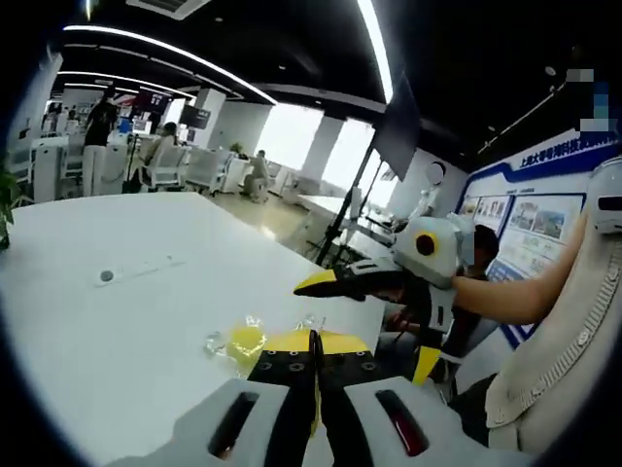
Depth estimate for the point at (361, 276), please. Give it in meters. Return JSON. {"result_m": 0.220}
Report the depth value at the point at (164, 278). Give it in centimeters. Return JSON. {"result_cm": 40.8}
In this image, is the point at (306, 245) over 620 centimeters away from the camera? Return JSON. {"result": false}
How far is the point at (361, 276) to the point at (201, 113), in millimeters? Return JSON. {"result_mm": 3847}
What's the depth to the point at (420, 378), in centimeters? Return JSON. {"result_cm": 13.6}
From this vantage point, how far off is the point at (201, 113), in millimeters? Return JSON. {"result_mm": 2715}
